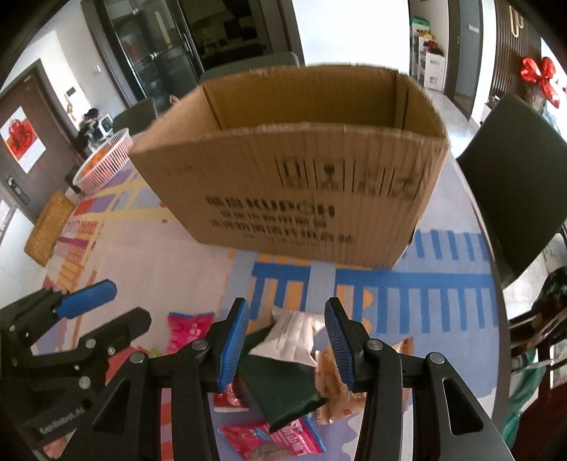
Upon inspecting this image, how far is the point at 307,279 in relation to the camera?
0.213 meters

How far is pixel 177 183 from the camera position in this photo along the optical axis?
0.155 m

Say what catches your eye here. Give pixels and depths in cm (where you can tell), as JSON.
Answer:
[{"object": "dark green packet", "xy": [284, 387], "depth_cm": 14.5}, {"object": "orange-and-white packet", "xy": [331, 390], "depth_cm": 13.9}, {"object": "white packet", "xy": [291, 337], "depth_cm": 15.2}, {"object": "red packet", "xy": [276, 440]}, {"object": "woven mat", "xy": [50, 227]}]

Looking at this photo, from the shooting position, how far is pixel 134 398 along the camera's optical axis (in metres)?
0.043

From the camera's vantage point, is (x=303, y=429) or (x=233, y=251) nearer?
(x=303, y=429)

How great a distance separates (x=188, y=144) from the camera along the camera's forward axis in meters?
0.116

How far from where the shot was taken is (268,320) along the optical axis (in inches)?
7.78

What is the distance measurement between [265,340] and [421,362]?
0.115m

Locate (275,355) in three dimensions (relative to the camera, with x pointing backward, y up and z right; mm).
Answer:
(-144, -81, -8)

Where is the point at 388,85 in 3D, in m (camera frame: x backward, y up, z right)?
(-0.157, 0.157, 0.101)

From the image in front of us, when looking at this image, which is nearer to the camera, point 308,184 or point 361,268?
point 308,184

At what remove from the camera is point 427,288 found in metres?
0.182

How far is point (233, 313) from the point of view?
10.1 centimetres

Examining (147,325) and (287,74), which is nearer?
(147,325)

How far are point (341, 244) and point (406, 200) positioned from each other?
73 mm

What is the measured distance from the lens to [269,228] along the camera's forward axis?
18.4cm

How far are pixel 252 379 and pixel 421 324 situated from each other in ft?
0.517

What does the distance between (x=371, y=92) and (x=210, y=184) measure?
0.181 metres
